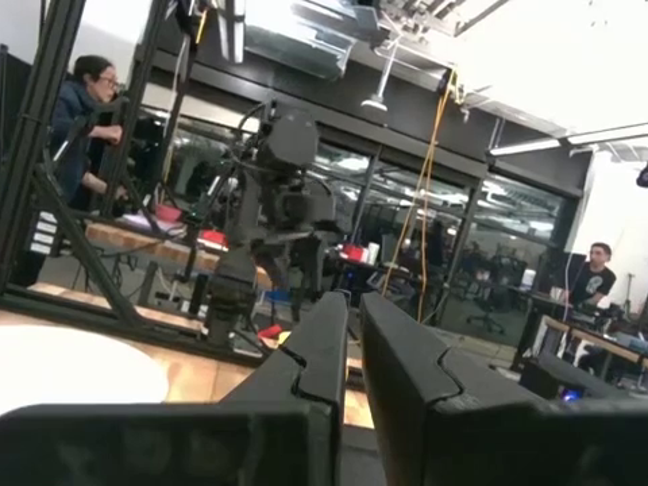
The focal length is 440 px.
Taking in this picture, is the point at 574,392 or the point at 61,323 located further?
the point at 574,392

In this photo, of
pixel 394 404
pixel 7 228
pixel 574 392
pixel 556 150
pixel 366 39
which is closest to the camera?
pixel 394 404

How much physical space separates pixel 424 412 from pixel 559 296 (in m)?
4.085

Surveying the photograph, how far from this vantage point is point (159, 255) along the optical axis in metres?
1.649

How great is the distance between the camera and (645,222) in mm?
4053

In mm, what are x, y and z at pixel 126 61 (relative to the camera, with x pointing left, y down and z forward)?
(1664, -1527, 3648)

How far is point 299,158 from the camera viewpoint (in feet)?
1.750

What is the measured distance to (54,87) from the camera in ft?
2.235

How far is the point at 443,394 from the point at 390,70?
474.2 centimetres

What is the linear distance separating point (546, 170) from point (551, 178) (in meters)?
0.105

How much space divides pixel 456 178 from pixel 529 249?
42.81 inches

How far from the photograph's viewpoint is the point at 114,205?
1.846m

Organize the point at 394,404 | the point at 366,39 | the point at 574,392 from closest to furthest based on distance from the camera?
the point at 394,404, the point at 574,392, the point at 366,39

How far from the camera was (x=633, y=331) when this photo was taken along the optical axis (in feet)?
10.195

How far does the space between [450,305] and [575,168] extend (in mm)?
2010

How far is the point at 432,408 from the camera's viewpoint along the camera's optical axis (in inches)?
2.42

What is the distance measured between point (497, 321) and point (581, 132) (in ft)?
6.785

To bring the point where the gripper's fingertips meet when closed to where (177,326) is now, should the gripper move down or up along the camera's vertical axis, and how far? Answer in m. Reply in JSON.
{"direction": "down", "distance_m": 0.130}

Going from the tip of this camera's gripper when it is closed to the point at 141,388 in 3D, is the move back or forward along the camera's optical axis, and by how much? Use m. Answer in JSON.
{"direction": "forward", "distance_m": 0.463}

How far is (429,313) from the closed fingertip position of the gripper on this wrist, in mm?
4671

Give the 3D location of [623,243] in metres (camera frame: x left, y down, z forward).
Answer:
(-2.837, 0.006, 4.143)

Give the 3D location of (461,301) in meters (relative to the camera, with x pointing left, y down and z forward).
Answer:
(-1.433, 0.614, 4.601)

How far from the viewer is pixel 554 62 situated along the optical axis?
3612mm

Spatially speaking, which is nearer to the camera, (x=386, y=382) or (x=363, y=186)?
(x=386, y=382)

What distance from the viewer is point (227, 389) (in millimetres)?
650

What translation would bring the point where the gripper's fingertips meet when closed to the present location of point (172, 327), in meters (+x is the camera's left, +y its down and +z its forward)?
(0.276, 0.130, 0.657)

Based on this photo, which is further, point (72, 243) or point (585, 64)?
point (585, 64)
